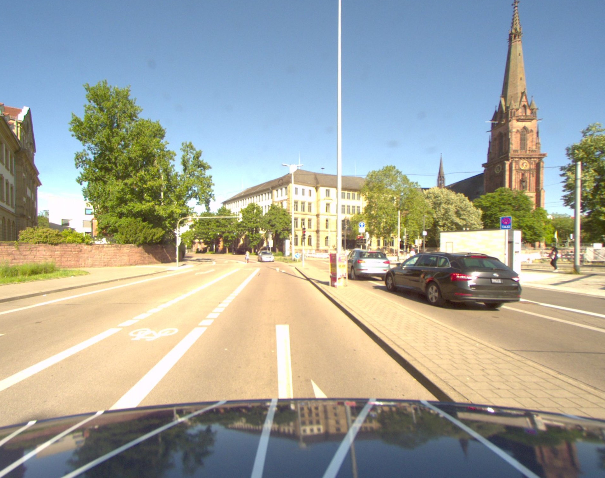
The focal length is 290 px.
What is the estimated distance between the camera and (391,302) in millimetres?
9137

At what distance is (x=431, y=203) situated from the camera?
6888cm

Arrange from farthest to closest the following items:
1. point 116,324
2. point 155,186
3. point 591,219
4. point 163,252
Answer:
point 591,219, point 163,252, point 155,186, point 116,324

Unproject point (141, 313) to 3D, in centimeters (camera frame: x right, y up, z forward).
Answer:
(-460, -211, 773)

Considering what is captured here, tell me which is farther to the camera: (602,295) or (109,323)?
(602,295)

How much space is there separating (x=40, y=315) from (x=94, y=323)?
2.54 m

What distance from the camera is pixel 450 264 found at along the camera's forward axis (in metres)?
7.80

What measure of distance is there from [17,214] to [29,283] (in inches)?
1359

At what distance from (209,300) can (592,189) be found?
57860mm

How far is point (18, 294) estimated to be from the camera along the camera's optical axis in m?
10.4

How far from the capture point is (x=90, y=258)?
24553 mm

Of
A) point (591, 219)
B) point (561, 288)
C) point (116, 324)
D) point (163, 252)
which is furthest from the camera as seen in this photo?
point (591, 219)

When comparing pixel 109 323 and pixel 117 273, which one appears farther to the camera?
pixel 117 273

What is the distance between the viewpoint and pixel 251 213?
7910 cm

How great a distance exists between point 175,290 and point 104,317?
5.29 meters

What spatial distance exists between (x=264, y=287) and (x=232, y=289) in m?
1.44

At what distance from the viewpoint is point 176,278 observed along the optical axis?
18.1 m

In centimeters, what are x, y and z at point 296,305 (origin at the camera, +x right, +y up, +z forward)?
(-21, -203, 866)

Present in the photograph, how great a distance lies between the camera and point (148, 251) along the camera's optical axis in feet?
102

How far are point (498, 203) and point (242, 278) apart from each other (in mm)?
87558

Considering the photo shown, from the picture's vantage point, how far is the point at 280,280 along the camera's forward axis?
52.4 feet

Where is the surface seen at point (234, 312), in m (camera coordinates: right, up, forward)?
(-1.92, -2.03, 7.77)

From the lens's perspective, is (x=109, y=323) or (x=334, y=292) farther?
(x=334, y=292)
